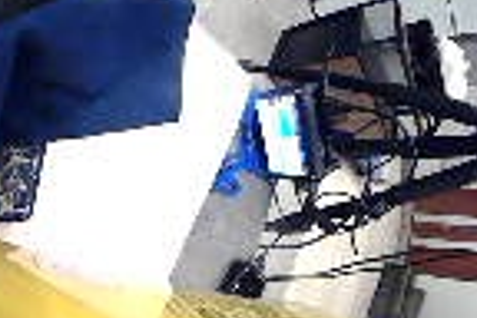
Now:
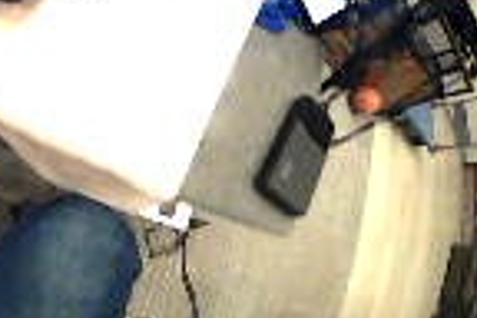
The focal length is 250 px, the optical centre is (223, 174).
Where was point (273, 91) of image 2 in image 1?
[215, 259]
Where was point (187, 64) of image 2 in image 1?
[135, 270]
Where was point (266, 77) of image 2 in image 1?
[210, 249]
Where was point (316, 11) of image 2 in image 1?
[275, 163]
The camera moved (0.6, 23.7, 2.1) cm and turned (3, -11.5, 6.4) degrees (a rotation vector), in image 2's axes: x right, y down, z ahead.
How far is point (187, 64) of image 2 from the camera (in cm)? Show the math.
In image 1: (135, 270)
Lens distortion: too large to triangulate
Estimated depth ≈ 24.0 cm
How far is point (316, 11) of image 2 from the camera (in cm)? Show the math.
In image 1: (275, 163)
Lens distortion: too large to triangulate
Estimated depth ≈ 32.2 cm
